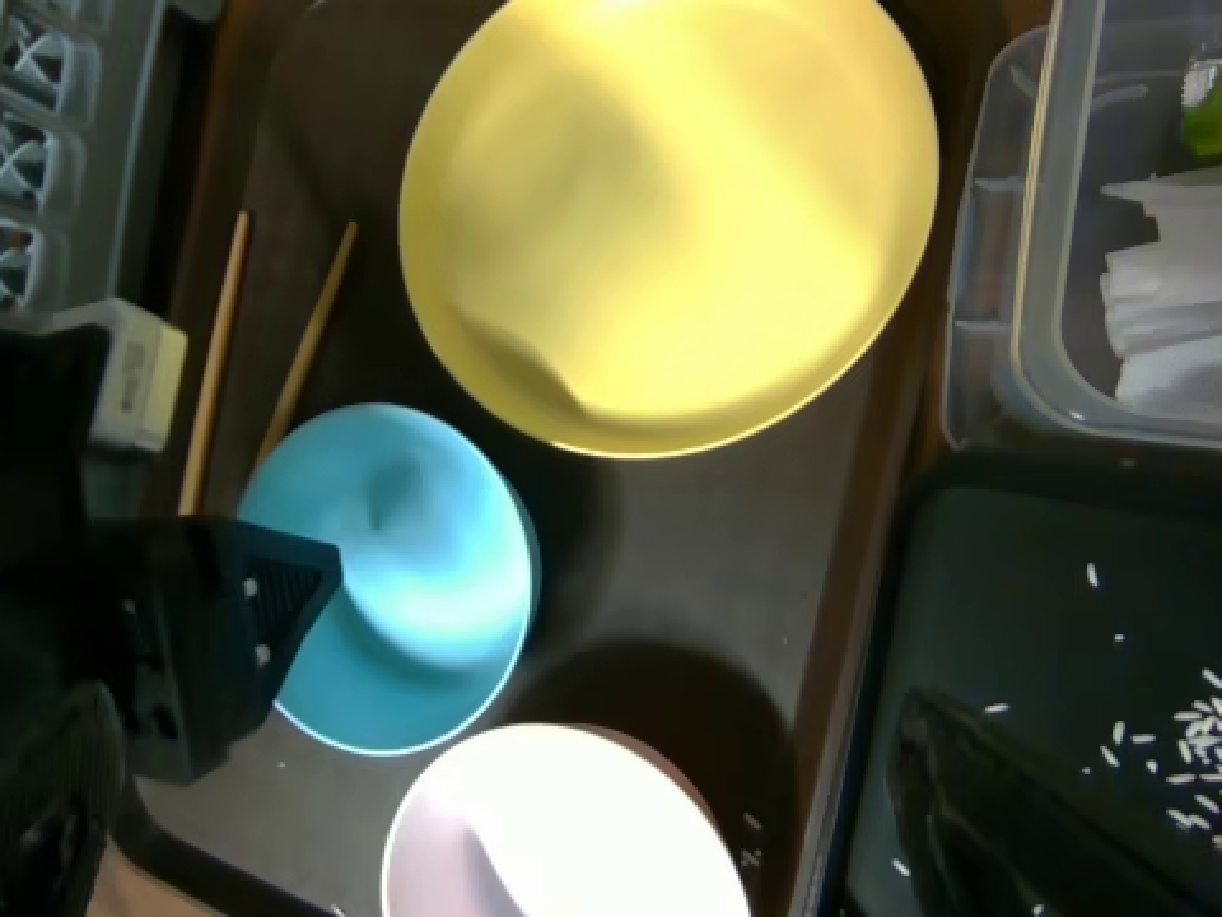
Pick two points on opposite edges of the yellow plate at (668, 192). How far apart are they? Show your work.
Physical span ≈ 18.4 cm
Edge pixels: (400, 229), (927, 229)
Span in pixels = 927 - 400 = 527 px
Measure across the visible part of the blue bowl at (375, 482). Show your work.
Physical span ≈ 11.9 cm
Edge pixels: (363, 407), (430, 744)
Span in pixels = √((430 - 363)² + (744 - 407)²) = 344 px
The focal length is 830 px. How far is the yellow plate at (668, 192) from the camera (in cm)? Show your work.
Distance from the camera = focal length · physical span / span in pixels = 830 · 18.4 / 527 = 29.0 cm
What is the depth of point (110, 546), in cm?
21.0
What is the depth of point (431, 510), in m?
0.33
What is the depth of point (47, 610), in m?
0.21
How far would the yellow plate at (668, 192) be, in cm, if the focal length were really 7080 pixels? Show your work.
Distance from the camera = focal length · physical span / span in pixels = 7080 · 18.4 / 527 = 247.2 cm
